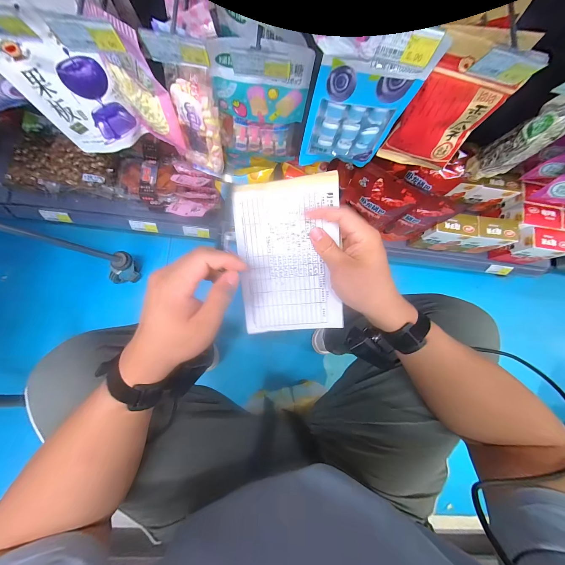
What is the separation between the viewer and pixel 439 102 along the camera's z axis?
0.405 meters

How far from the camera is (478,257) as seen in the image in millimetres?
869

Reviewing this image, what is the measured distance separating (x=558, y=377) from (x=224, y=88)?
2.304 m

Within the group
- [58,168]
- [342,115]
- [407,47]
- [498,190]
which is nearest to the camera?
[407,47]

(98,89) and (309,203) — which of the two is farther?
(98,89)

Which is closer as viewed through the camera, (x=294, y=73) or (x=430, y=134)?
(x=294, y=73)

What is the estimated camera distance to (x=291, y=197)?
293 mm

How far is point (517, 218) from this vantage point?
734mm

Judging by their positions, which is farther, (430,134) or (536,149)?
(536,149)

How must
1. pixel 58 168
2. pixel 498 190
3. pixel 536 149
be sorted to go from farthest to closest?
pixel 498 190, pixel 58 168, pixel 536 149

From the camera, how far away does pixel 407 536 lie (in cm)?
27.2

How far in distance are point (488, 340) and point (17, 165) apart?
1.212 meters

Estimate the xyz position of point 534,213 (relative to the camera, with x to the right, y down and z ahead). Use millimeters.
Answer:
(752, -205, 719)

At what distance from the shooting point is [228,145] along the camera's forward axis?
1.896ft

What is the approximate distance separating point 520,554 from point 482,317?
11.42 inches

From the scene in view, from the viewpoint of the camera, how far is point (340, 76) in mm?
377

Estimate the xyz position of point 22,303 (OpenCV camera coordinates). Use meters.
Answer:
(-1.066, 0.087, 0.988)

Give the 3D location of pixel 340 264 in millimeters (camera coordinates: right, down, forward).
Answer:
(68, -21, 282)

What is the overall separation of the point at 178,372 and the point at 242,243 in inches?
6.74

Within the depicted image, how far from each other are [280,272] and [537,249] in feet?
2.880

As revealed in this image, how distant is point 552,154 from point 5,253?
1719 mm

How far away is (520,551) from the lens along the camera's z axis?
0.210 meters

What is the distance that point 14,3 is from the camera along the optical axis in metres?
0.345
